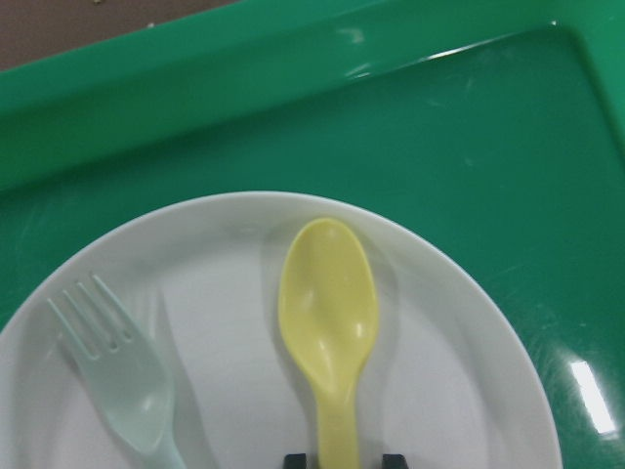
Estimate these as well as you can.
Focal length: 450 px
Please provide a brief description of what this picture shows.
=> The picture shows a yellow spoon and a pale grey-green fork on a white plate, which rests on a green tray.
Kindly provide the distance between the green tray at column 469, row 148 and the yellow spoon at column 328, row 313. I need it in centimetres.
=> 8.4
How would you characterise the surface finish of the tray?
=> The surface of the tray is smooth and shiny, with bright reflections of light.
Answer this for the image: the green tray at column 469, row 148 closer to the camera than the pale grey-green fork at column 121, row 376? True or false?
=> false
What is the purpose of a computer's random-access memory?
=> Random-access memory temporarily holds the data and programs that a computer is actively using.
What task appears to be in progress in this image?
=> Picking up or placing a spoon
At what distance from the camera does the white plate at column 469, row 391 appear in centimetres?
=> 15.8
